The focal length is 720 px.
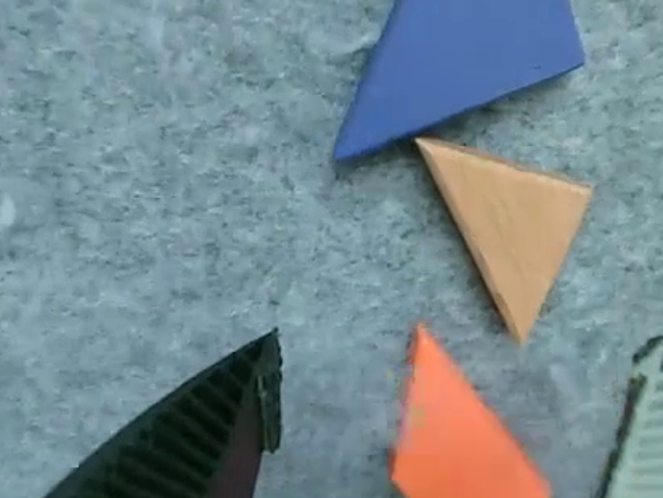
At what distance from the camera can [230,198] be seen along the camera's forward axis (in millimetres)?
143

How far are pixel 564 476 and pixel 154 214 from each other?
4.27 inches

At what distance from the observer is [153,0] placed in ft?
0.43

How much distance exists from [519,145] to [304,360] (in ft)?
0.20

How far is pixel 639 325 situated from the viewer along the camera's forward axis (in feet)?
0.51

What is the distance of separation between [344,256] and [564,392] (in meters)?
0.06

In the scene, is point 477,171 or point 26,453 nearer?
point 477,171

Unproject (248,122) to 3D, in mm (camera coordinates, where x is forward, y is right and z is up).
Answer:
(139, -16, 24)

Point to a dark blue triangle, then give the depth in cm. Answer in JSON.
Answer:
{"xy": [480, 7], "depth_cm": 12.4}

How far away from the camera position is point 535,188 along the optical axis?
134mm

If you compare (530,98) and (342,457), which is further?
(342,457)

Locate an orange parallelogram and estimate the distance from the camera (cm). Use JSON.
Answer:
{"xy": [471, 466], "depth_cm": 15.5}

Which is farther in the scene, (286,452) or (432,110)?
(286,452)

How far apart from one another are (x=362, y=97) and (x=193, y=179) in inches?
1.48

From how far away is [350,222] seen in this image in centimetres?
14.6

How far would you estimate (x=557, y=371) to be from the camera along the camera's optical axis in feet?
0.52

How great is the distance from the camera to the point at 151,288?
15.0 cm

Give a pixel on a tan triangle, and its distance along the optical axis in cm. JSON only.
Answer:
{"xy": [511, 227], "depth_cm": 13.7}

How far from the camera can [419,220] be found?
0.479ft

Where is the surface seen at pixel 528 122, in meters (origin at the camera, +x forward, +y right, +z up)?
(0.140, 0.038, 0.024)
